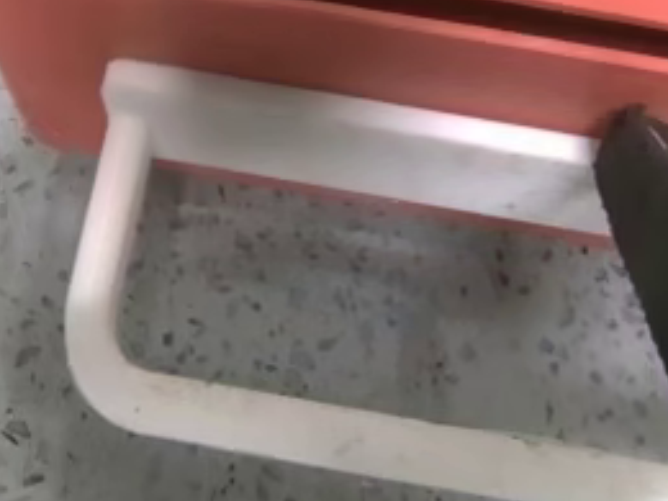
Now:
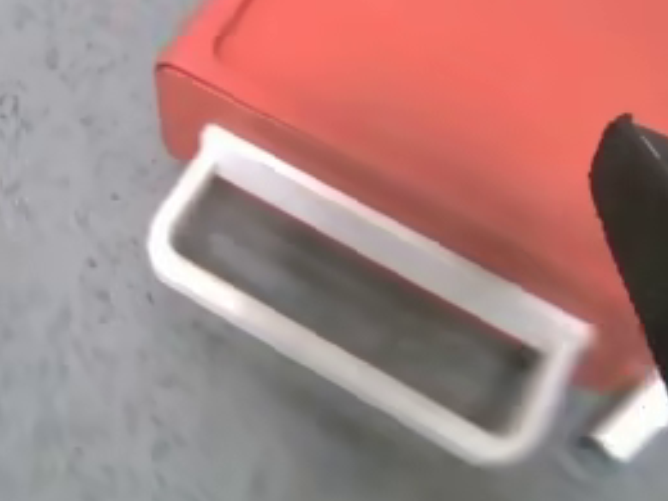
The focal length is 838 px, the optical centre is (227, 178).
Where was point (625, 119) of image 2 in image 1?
on the gripper
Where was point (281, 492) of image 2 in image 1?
out of view
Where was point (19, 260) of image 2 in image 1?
out of view
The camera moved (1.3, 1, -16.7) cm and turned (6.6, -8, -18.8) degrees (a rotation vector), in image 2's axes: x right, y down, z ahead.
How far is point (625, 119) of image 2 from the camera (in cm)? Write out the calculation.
Match in image 1: it moves with the camera, so can't triangulate
Depth by eye ~ 11.8 cm
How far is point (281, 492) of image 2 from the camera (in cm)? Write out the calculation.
Match in image 1: out of view, so can't triangulate
Depth by eye ~ 30.3 cm
